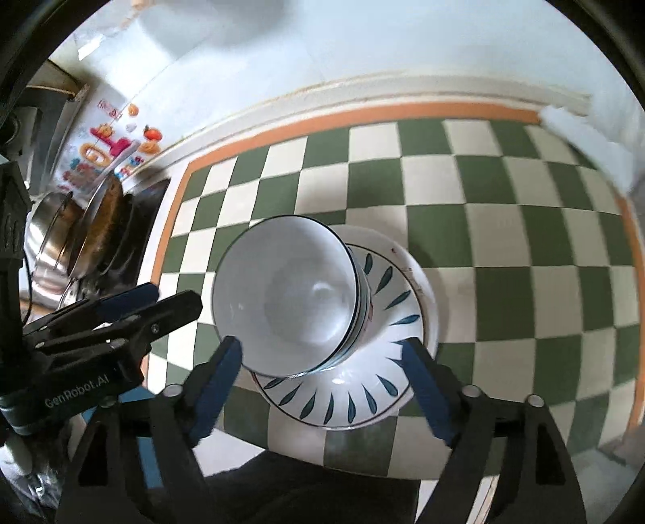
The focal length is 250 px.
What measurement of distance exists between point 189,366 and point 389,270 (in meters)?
0.328

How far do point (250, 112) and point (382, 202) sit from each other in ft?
1.118

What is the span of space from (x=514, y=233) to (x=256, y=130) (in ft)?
1.590

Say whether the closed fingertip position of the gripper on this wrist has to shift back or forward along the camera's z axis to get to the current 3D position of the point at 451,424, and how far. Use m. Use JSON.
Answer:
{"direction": "back", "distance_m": 0.068}

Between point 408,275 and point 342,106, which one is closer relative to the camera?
point 408,275

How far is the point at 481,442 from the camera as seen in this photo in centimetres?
4.7

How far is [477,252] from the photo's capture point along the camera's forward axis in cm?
23.6

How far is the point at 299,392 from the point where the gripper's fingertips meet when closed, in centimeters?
13.9

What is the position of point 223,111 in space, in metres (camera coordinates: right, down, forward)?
(-0.208, -0.343, 0.421)

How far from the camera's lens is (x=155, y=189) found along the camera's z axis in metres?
0.552

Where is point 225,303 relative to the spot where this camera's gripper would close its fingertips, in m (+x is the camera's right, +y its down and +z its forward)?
(-0.076, -0.013, 0.055)

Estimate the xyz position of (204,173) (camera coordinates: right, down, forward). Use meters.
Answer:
(-0.250, -0.213, 0.466)

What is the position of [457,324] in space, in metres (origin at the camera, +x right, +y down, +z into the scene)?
(0.140, 0.053, 0.226)

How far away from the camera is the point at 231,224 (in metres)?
0.381

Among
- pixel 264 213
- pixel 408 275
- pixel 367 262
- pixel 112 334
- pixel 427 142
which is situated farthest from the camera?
pixel 264 213

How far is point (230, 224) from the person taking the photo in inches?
15.05

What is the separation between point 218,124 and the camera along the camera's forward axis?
444mm

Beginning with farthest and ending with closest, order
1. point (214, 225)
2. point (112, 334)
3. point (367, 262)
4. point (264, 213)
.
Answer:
point (214, 225) > point (264, 213) > point (367, 262) > point (112, 334)

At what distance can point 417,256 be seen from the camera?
261mm

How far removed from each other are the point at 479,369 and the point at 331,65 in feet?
1.582

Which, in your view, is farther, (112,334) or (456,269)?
(456,269)

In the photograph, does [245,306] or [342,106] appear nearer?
[245,306]

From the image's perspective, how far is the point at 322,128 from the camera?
14.71 inches

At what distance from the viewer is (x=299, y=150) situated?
0.376 m

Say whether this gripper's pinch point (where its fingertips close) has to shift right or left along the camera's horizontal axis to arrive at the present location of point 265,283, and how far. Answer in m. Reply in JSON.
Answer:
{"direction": "left", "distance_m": 0.047}

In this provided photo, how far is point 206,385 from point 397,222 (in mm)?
262

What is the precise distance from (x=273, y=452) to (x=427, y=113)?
53.2 centimetres
